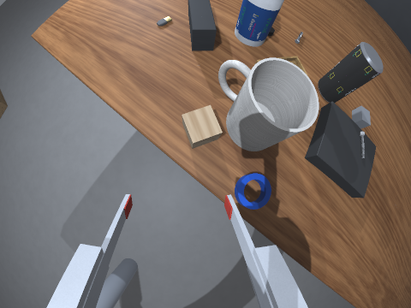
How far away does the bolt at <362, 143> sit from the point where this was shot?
24.8 centimetres

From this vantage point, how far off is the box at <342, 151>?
24.7 centimetres

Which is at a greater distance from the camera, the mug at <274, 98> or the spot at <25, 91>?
the spot at <25, 91>

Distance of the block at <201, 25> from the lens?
23.5 centimetres

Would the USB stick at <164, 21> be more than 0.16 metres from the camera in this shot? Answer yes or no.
yes

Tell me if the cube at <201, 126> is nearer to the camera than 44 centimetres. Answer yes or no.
yes

